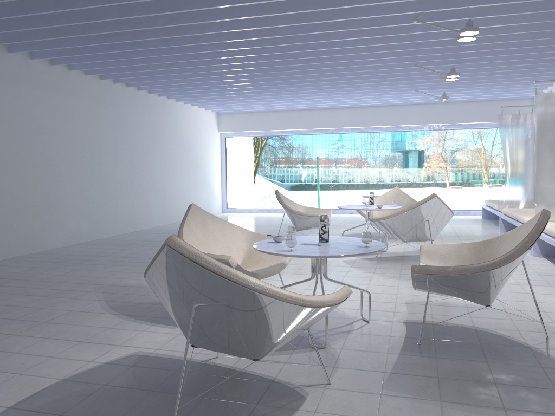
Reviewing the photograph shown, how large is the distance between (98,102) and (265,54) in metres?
2.83

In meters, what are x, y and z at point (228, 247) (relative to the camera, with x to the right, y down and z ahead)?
(-0.38, 0.31, 3.72)

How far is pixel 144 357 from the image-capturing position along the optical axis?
8.47ft

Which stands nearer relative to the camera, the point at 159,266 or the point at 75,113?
the point at 159,266

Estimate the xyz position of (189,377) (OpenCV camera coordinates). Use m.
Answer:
(-0.42, 0.82, 2.32)

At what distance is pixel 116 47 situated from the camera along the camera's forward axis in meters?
5.73

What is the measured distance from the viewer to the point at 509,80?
8.05m

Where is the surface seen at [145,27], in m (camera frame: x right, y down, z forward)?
(-1.33, -1.82, 4.84)

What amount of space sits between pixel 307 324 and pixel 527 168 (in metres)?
6.74

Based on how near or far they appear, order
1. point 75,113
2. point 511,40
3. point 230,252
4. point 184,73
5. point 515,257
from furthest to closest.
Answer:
point 184,73, point 75,113, point 511,40, point 230,252, point 515,257

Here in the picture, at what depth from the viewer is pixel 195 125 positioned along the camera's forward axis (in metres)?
10.6

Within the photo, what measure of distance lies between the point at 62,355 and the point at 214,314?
4.13 feet

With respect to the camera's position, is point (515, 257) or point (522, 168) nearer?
point (515, 257)

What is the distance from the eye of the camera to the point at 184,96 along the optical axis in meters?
9.33

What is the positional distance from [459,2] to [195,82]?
14.8 feet

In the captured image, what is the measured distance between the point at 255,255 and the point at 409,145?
9.51m

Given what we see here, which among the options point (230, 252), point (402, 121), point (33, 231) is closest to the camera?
point (230, 252)

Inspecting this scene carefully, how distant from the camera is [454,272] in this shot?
99.5 inches

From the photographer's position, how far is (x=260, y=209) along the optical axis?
11.8 m

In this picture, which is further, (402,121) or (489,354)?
(402,121)

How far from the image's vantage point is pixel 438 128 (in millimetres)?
10552

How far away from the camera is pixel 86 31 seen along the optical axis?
5027mm

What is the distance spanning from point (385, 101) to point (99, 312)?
26.3ft
